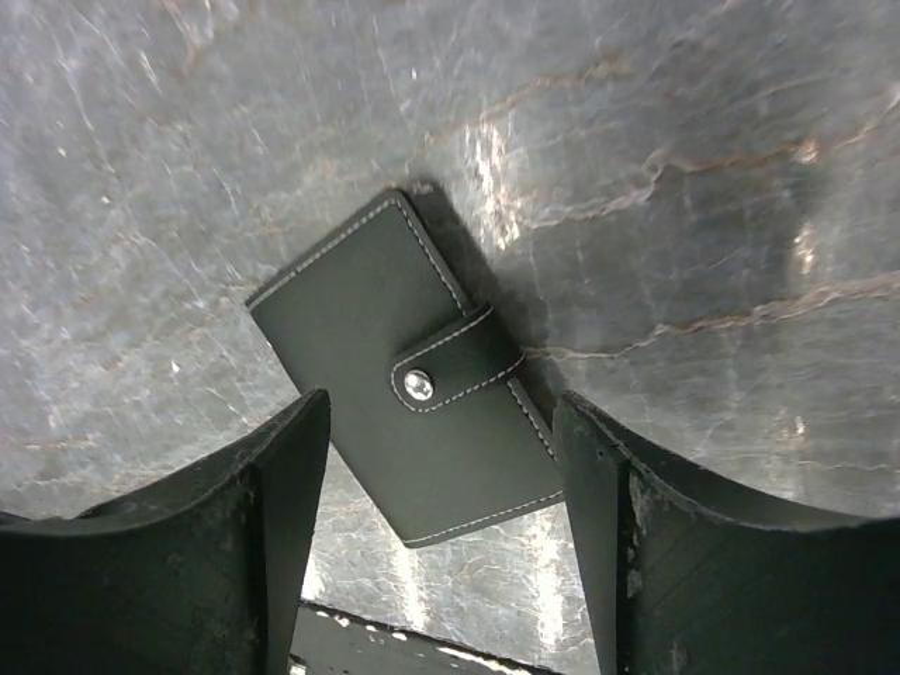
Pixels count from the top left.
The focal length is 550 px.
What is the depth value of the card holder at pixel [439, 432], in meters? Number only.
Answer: 0.174
